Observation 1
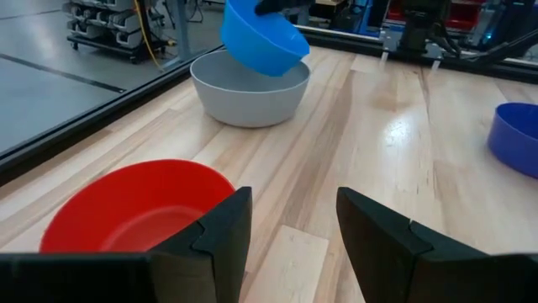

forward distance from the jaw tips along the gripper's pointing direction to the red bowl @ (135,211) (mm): 96
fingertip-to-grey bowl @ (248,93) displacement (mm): 38 to the left, 14 up, 231 forward
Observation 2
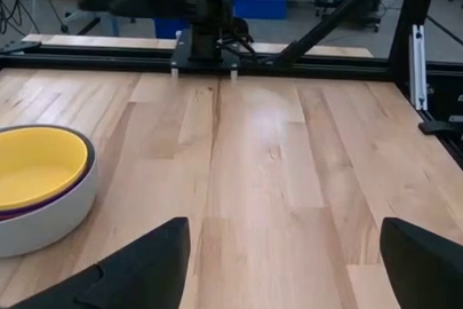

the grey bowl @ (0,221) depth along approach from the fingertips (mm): 192
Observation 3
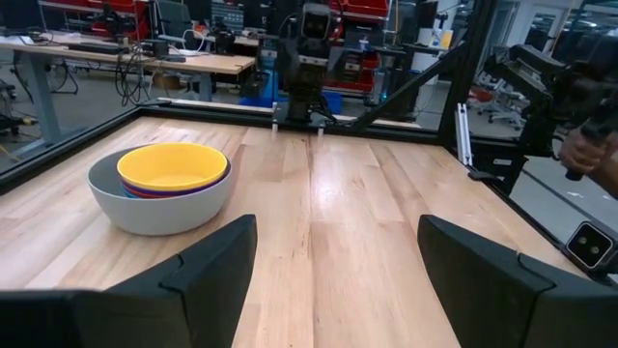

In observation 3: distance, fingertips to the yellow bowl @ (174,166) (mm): 392
